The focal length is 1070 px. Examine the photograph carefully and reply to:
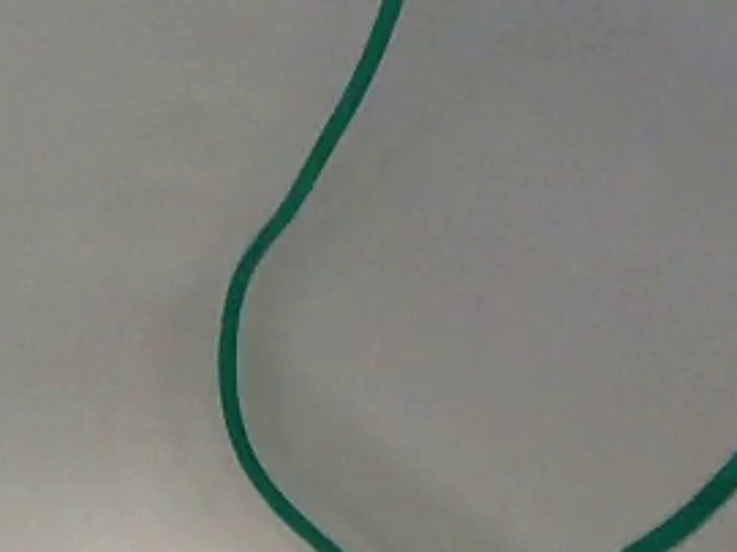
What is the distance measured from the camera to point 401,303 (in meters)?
0.179

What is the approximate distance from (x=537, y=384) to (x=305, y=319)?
0.144ft

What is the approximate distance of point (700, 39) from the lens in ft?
0.507

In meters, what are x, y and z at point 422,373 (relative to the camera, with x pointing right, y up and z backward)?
(0.009, -0.016, -0.177)

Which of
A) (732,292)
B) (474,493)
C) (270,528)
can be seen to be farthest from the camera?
(270,528)

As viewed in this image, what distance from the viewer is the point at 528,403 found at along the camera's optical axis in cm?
16.8

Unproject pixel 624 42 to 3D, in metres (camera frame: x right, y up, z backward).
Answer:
(0.039, 0.035, -0.160)

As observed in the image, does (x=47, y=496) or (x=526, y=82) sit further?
(x=47, y=496)

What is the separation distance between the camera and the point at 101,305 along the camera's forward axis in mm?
209

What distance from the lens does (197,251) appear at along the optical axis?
200 mm

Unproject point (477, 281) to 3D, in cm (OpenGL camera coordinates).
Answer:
(1.8, -0.1, -17.3)

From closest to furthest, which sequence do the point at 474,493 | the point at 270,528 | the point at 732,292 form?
the point at 732,292 < the point at 474,493 < the point at 270,528

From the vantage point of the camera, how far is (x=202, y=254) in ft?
0.654

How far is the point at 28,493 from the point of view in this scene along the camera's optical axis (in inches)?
7.73

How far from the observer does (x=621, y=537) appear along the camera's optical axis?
160 mm

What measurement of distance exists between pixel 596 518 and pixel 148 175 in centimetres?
10.2

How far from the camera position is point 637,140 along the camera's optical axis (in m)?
0.159

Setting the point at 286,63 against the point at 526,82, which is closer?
the point at 526,82

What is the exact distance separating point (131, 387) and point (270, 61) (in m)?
0.066

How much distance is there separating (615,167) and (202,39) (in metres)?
0.080

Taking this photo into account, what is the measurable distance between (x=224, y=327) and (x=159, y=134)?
0.123ft

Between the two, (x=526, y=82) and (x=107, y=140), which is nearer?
(x=526, y=82)
